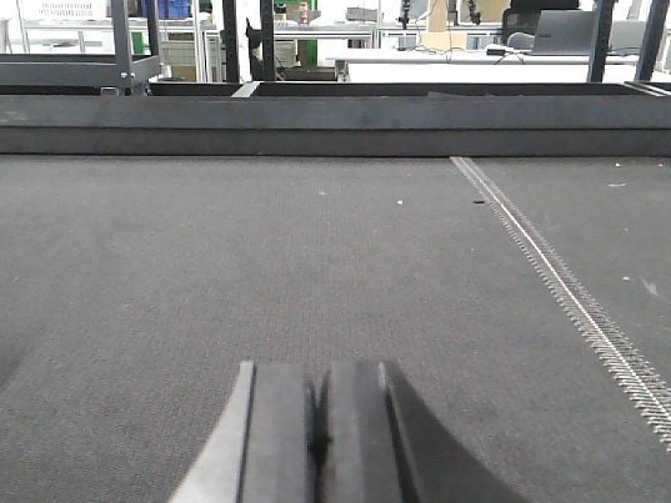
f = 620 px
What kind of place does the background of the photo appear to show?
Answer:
It looks like an indoor workshop or lab with workbenches and shelving.
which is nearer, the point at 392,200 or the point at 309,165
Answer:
the point at 392,200
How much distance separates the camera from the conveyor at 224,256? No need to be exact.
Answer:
approx. 56 cm
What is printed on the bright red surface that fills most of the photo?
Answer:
The surface that fills most of the photo is dark grey rather than bright red, and no printing can be seen on it.
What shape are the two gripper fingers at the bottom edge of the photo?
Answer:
They are long, straight and narrow, like flat bars.
